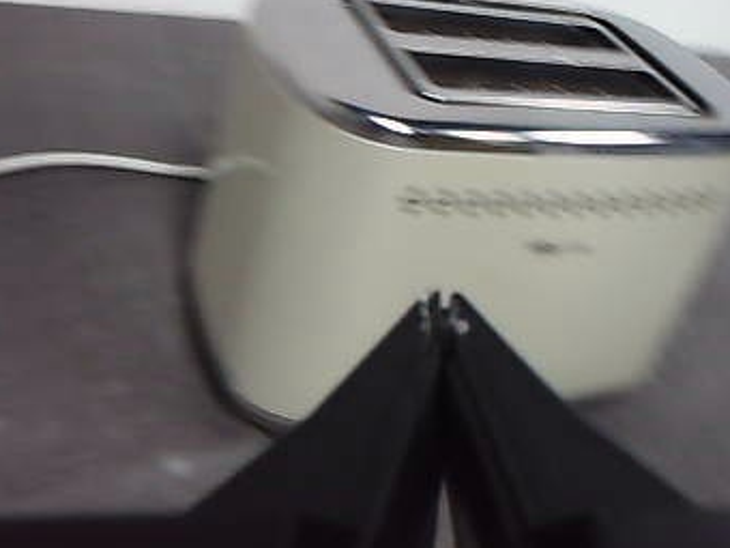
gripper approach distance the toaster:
24.9 cm
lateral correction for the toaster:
Right by 3.9 cm
